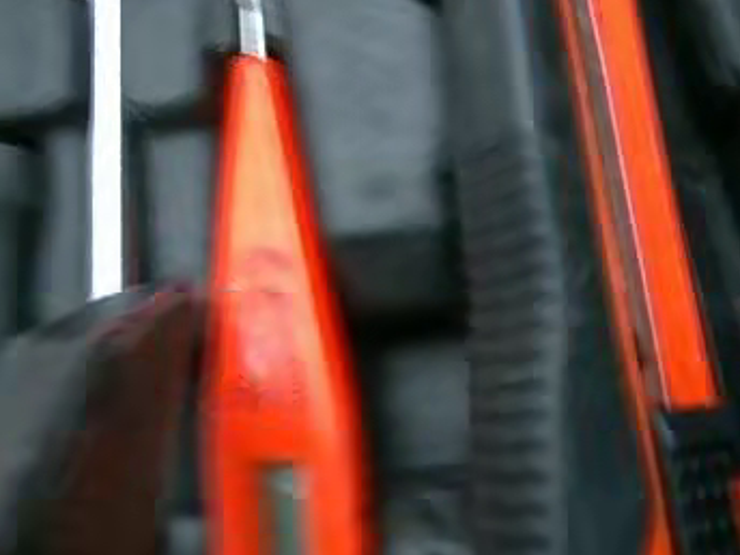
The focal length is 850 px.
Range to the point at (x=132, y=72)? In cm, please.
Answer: 11.7
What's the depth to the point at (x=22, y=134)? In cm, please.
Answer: 12.1
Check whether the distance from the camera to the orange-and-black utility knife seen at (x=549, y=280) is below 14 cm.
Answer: yes
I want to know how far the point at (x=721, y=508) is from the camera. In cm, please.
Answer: 8.5
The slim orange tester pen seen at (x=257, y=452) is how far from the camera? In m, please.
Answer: 0.104
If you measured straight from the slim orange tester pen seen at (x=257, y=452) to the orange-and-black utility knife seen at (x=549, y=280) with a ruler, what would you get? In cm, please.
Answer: 4.3
